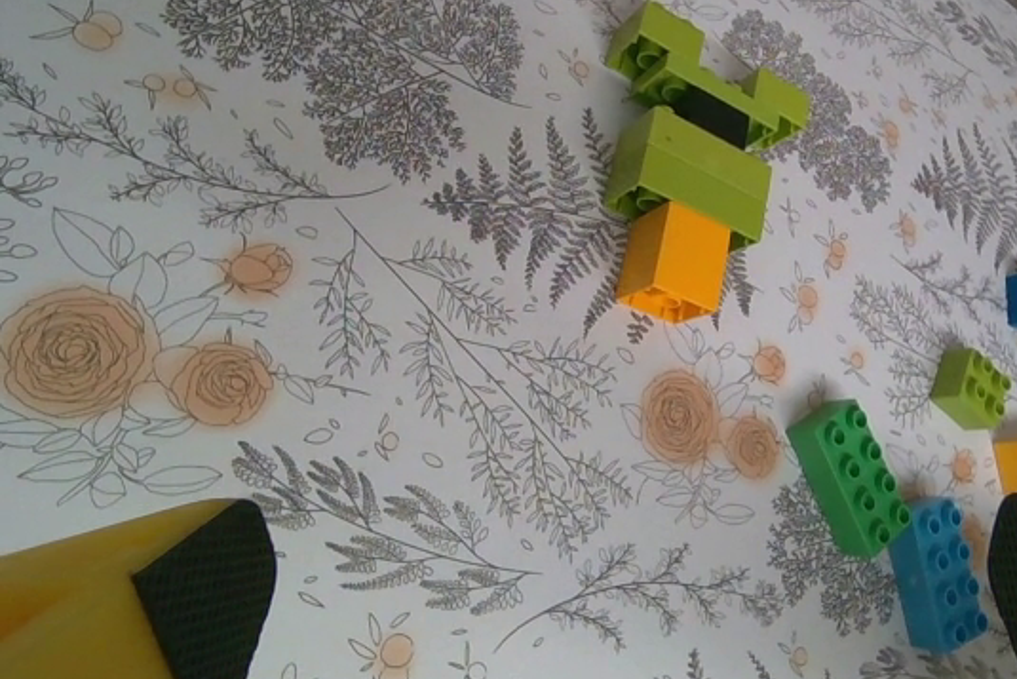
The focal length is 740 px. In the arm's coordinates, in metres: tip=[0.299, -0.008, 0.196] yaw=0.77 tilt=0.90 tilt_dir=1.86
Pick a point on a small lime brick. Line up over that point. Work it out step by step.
Small lime brick: pixel (972, 385)
Where the gripper would land: (350, 514)
Offset right in the image ≈ 0.299 m
Offset up in the image ≈ 0.057 m
Image right, in the arm's axes = (cos(yaw), sin(yaw)) = (cos(0.77), sin(0.77)) = (0.718, 0.696)
Image up, in the arm's axes = (-sin(yaw), cos(yaw)) = (-0.696, 0.718)
Move = offset right × image right + offset up × image up = 0.299 × (0.718, 0.696) + 0.057 × (-0.696, 0.718) = (0.175, 0.249) m
Target = tip + move = (0.299, -0.008) + (0.175, 0.249) = (0.474, 0.241) m
Length of the move = √(0.175² + 0.249²) = 0.304 m
Lined up before moving (within 0.02 m)? 0.304 ≥ 0.02, so no
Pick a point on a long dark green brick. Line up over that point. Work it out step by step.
Long dark green brick: pixel (848, 474)
Where the gripper would land: (350, 514)
Offset right in the image ≈ 0.205 m
Offset up in the image ≈ 0.013 m
Image right, in the arm's axes = (cos(yaw), sin(yaw)) = (cos(0.77), sin(0.77)) = (0.718, 0.696)
Image up, in the arm's axes = (-sin(yaw), cos(yaw)) = (-0.696, 0.718)
Move = offset right × image right + offset up × image up = 0.205 × (0.718, 0.696) + 0.013 × (-0.696, 0.718) = (0.138, 0.152) m
Target = tip + move = (0.299, -0.008) + (0.138, 0.152) = (0.437, 0.144) m
Length of the move = √(0.138² + 0.152²) = 0.205 m
Lined up before moving (within 0.02 m)? 0.205 ≥ 0.02, so no
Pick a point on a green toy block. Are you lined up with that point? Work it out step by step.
Green toy block: pixel (692, 156)
Where the gripper would land: (350, 514)
Offset right in the image ≈ 0.119 m
Offset up in the image ≈ 0.141 m
Image right, in the arm's axes = (cos(yaw), sin(yaw)) = (cos(0.77), sin(0.77)) = (0.718, 0.696)
Image up, in the arm's axes = (-sin(yaw), cos(yaw)) = (-0.696, 0.718)
Move = offset right × image right + offset up × image up = 0.119 × (0.718, 0.696) + 0.141 × (-0.696, 0.718) = (-0.013, 0.184) m
Target = tip + move = (0.299, -0.008) + (-0.013, 0.184) = (0.286, 0.176) m
Length of the move = √((-0.013)² + 0.184²) = 0.184 m
Lined up (within 0.02 m)? 0.184 ≥ 0.02, so no
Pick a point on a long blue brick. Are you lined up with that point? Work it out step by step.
Long blue brick: pixel (938, 571)
Where the gripper would land: (350, 514)
Offset right in the image ≈ 0.260 m
Offset up in the image ≈ -0.031 m
Image right, in the arm's axes = (cos(yaw), sin(yaw)) = (cos(0.77), sin(0.77)) = (0.718, 0.696)
Image up, in the arm's axes = (-sin(yaw), cos(yaw)) = (-0.696, 0.718)
Move = offset right × image right + offset up × image up = 0.260 × (0.718, 0.696) + (-0.031) × (-0.696, 0.718) = (0.208, 0.159) m
Target = tip + move = (0.299, -0.008) + (0.208, 0.159) = (0.507, 0.151) m
Length of the move = √(0.208² + 0.159²) = 0.262 m
Lined up (within 0.02 m)? 0.262 ≥ 0.02, so no
